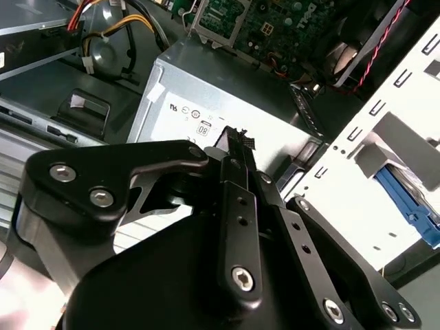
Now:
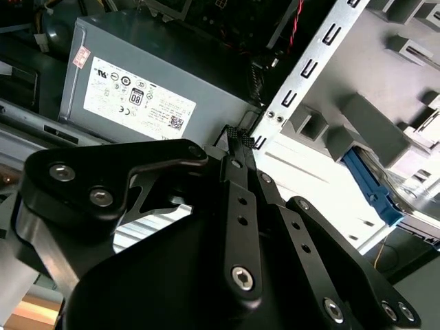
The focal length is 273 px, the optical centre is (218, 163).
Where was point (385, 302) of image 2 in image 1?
on the gripper
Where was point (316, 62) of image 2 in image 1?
[385, 102]
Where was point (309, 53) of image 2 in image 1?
[379, 94]
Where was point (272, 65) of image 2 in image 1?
[314, 89]
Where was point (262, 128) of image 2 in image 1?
[325, 159]
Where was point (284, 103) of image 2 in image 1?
[349, 138]
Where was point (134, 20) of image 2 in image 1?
[192, 50]
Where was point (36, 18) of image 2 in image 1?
[85, 42]
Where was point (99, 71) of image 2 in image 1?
[171, 105]
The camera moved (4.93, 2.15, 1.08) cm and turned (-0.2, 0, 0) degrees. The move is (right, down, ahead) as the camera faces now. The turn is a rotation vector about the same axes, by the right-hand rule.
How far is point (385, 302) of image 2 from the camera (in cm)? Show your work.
In image 1: it moves with the camera, so can't triangulate
Estimated depth ≈ 7.9 cm
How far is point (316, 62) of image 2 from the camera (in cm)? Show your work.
In image 1: (385, 102)
Lens distortion: small
With the camera's turn undone = (385, 102) rotated by (0.2, 0, 0) degrees = (385, 101)
Shift in x = 385 − 316 = 69 px
Pixels from centre = 385 − 218 = 167 px
Depth = (focal length × move right − pixels from centre × move ahead) / shift = (273 × 4.93 − 167 × 1.08) / 69 = (1345.89 − 180.36) / 69 = 1165.53 / 69 = 16.9 cm
